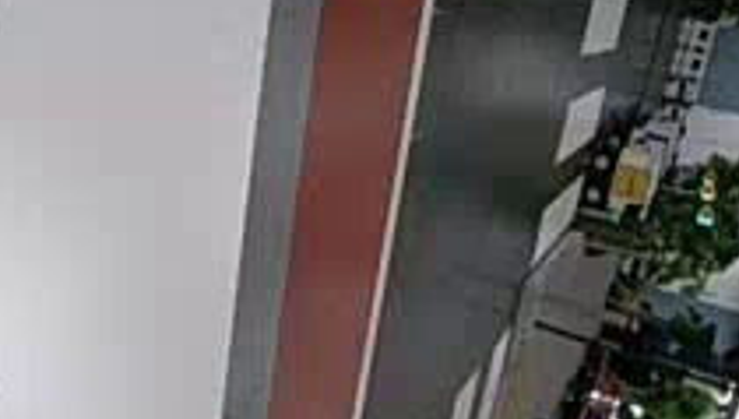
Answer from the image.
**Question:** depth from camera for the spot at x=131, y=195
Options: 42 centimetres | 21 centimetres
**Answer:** 42 centimetres

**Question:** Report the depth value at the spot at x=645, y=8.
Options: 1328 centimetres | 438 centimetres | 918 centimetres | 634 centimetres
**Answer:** 918 centimetres

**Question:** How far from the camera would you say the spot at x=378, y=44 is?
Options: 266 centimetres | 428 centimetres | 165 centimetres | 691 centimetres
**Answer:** 266 centimetres

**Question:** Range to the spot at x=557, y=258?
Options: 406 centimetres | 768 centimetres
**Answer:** 768 centimetres

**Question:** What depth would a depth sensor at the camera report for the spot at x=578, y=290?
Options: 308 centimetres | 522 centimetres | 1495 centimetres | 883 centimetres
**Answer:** 883 centimetres

